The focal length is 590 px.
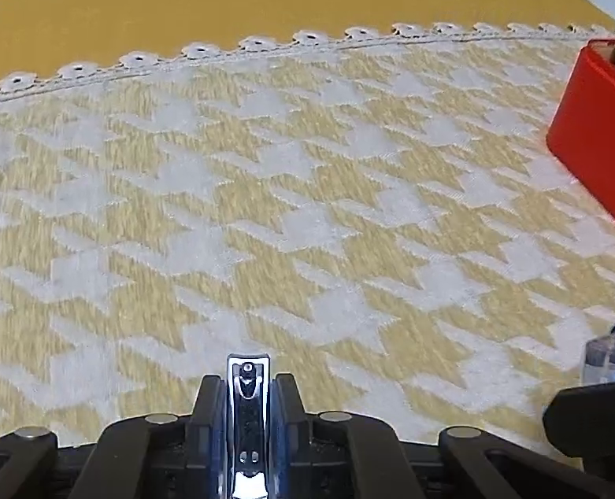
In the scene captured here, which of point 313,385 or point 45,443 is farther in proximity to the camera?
point 313,385

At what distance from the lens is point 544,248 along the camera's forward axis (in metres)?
0.249

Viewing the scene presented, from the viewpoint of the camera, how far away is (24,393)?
17.1cm

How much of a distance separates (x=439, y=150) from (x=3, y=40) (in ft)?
0.881

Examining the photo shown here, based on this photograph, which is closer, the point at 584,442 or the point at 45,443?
the point at 45,443

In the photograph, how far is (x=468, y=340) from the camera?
21.0 cm

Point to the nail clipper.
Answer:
(249, 445)

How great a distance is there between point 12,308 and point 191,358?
6.9 centimetres

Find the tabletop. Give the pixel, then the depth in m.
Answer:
[173, 197], 0.240 m

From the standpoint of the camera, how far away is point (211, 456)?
0.106m

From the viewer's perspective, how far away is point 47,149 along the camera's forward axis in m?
0.252

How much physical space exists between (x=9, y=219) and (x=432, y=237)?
6.94 inches

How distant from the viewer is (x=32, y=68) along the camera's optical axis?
0.297 metres

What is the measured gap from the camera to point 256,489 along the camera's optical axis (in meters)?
0.111

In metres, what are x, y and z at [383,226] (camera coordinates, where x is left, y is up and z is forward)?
(-0.032, 0.010, 0.244)

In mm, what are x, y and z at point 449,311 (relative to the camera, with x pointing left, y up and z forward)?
(-54, -23, 218)

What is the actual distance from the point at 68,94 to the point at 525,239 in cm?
23.6

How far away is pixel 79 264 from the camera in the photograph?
210 millimetres
